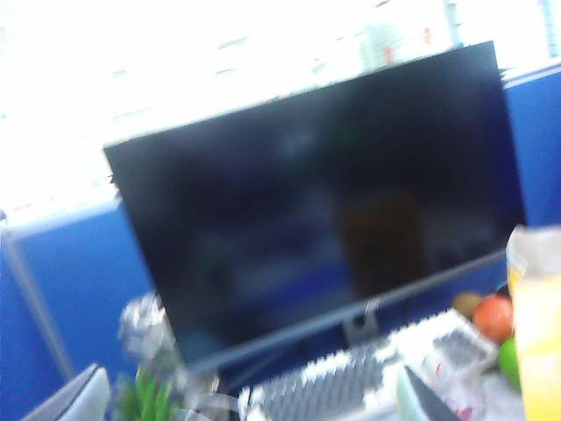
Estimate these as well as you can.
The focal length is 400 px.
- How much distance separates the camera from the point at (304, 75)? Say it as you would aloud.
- Two thousand two hundred twenty-eight millimetres
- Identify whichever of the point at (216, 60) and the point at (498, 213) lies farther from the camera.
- The point at (216, 60)
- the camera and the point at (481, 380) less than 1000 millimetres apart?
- Yes
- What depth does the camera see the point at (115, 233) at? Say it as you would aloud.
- Six hundred eighty-one millimetres
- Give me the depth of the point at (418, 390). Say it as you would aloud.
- Eighty-three millimetres
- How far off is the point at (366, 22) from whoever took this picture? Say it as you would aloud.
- Two thousand two hundred fifty-one millimetres
